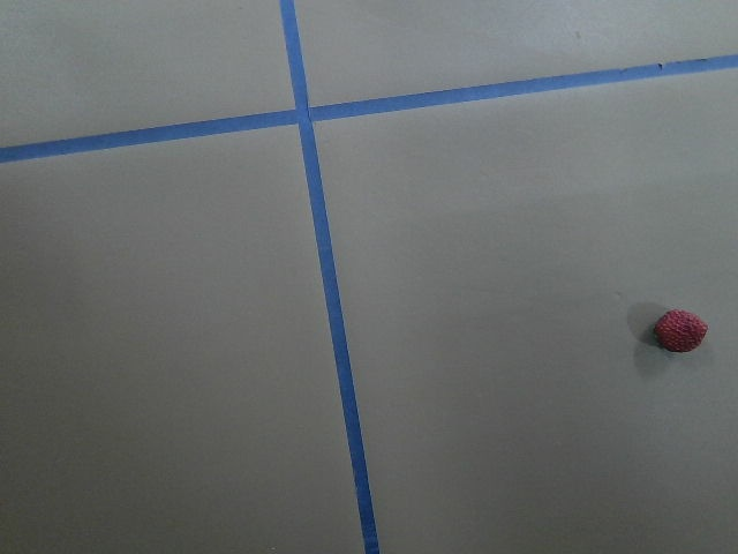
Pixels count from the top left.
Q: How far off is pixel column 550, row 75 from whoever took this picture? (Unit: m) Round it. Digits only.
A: 0.39
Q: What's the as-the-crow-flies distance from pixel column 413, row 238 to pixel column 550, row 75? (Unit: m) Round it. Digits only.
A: 0.16
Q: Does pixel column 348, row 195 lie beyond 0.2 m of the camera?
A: Yep
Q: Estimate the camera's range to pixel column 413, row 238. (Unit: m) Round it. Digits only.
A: 0.38
